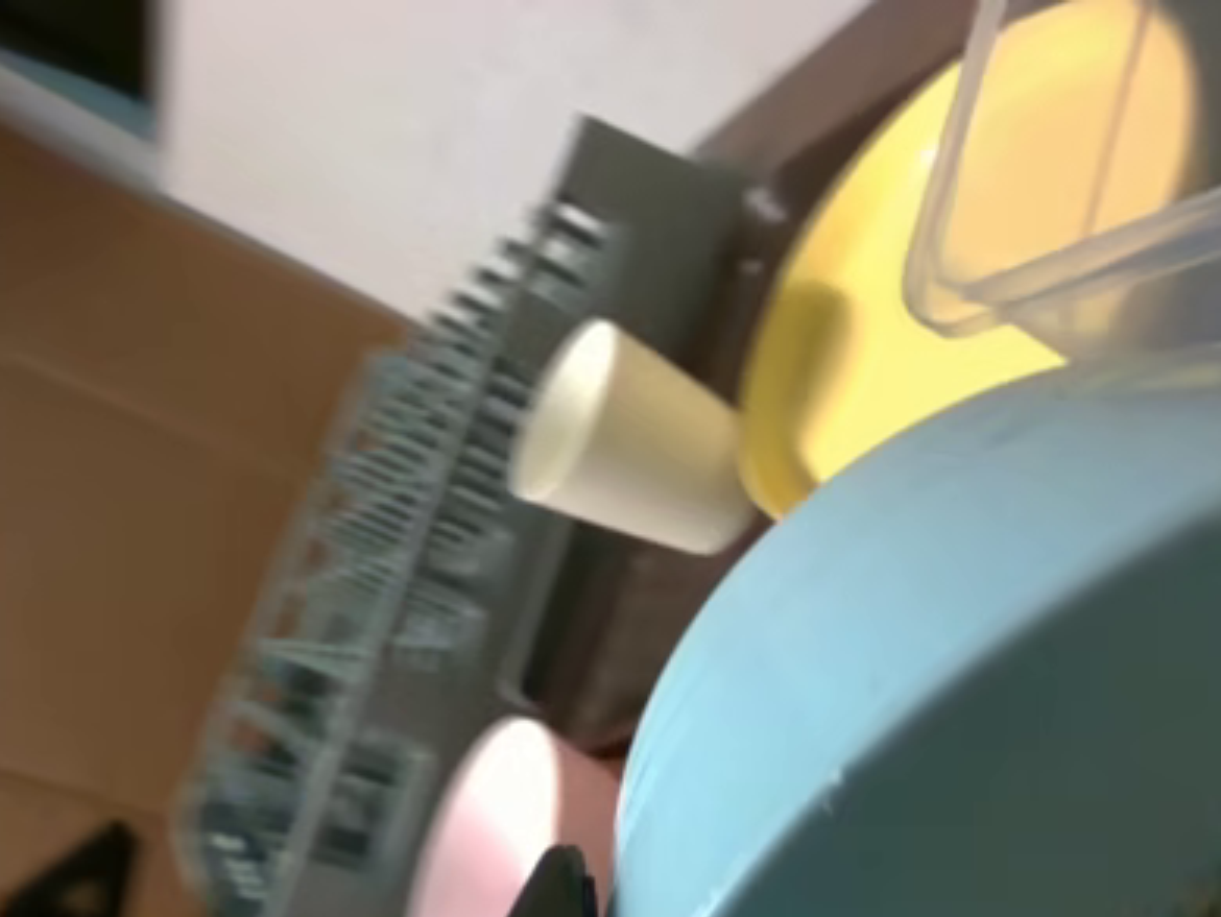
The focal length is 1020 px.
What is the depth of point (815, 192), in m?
0.466
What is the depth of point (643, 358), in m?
0.380
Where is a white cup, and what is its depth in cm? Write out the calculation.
Location: (624, 458)
Endpoints: (617, 529), (675, 367)
Size in the image = sqrt((675 - 617)^2 + (529 - 367)^2) = 172 px
Actual size ≈ 6.5 cm
Distance = focal length * actual size / size in the image = 1020 * 6.5 / 172 = 38.5 cm
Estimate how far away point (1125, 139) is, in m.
0.197
